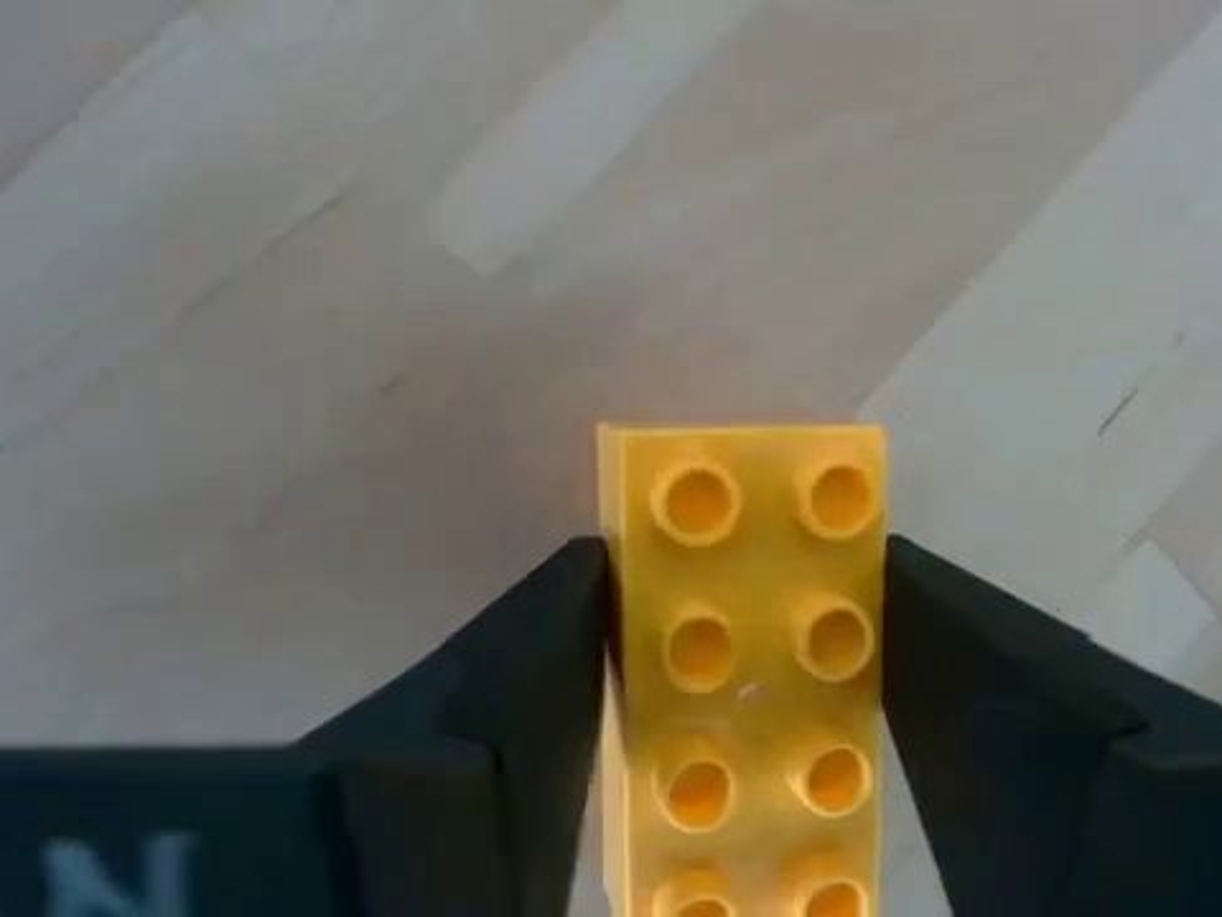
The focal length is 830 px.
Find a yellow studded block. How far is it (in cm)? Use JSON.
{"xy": [742, 510], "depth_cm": 9.2}
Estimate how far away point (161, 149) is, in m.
0.098
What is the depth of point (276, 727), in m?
0.107
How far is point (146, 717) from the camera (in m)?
0.104
